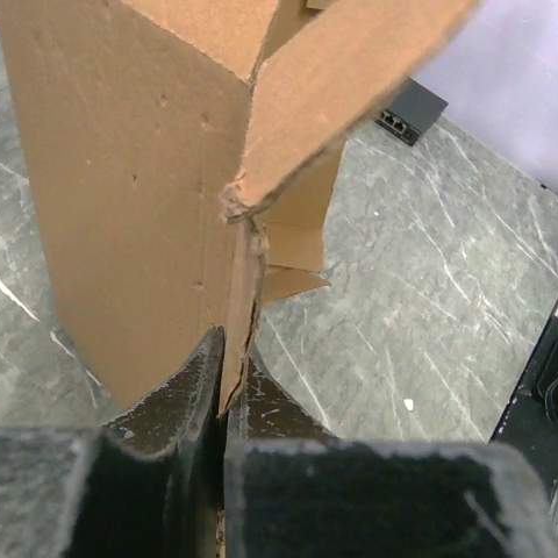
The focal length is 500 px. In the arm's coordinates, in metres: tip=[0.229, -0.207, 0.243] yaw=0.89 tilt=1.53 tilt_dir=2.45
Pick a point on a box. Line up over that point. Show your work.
Box: at (193, 99)
Where the gripper would land: (231, 341)
Error right in the image ~ -0.023 m
Error up in the image ~ 0.037 m
Image right, in the arm's axes = (cos(yaw), sin(yaw)) = (cos(0.89), sin(0.89)) = (0.629, 0.777)
Image up, in the arm's axes = (-sin(yaw), cos(yaw)) = (-0.777, 0.629)
Move = error right * image right + error up * image up = -0.023 * (0.629, 0.777) + 0.037 * (-0.777, 0.629) = (-0.043, 0.005) m
New position = tip + move = (0.229, -0.207) + (-0.043, 0.005) = (0.186, -0.202) m
Length of the move = sqrt((-0.043)**2 + 0.005**2) = 0.043 m
Lined up before the move (within 0.02 m)? 0.043 >= 0.02, so no
